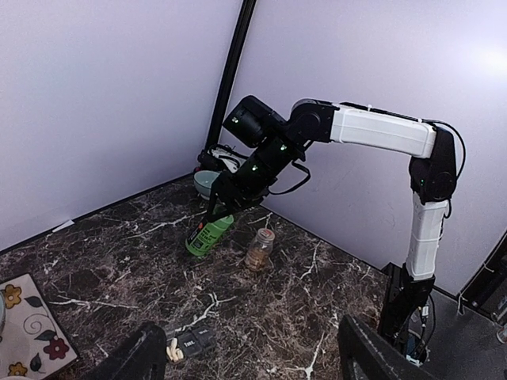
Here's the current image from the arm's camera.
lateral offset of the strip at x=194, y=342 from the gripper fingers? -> Probably 8.8 cm left.
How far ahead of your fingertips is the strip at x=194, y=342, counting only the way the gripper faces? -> Close to 19.1 cm.
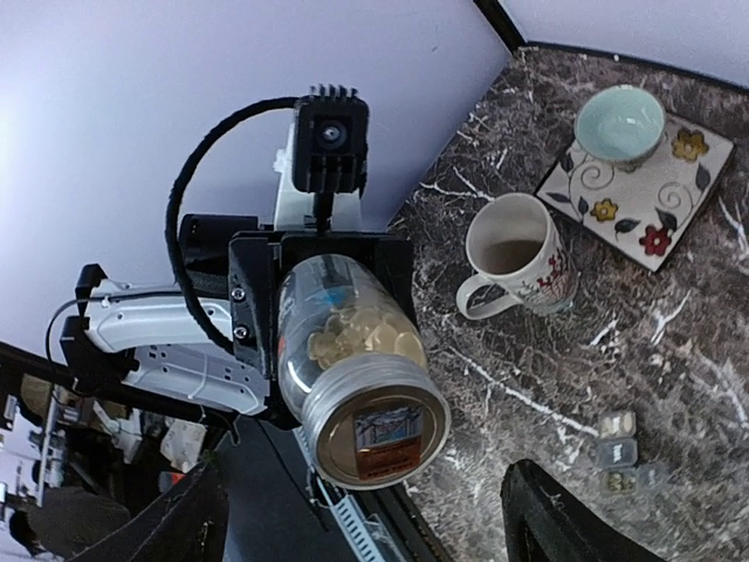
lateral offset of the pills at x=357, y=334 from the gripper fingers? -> Probably 0.2 cm left.
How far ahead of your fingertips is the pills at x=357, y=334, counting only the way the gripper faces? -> Close to 3.9 cm.
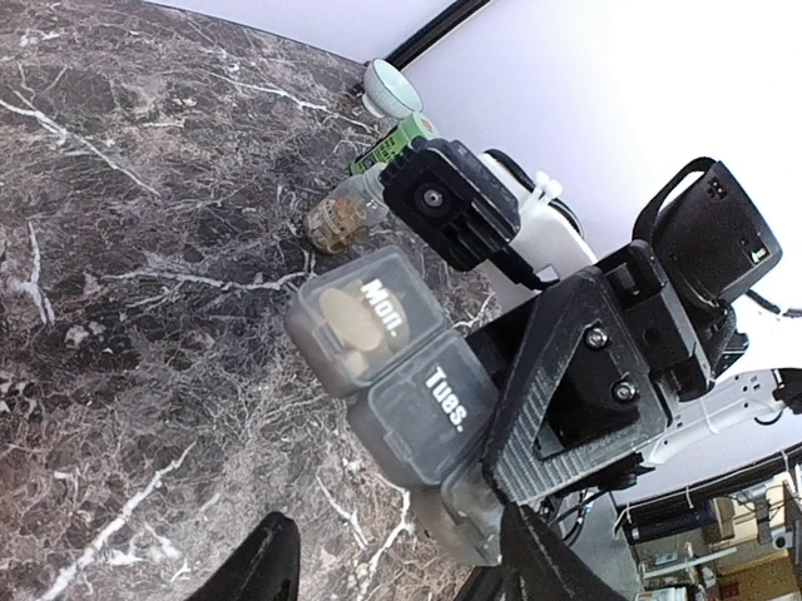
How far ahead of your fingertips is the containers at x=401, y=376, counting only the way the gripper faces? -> Close to 2.5 cm.
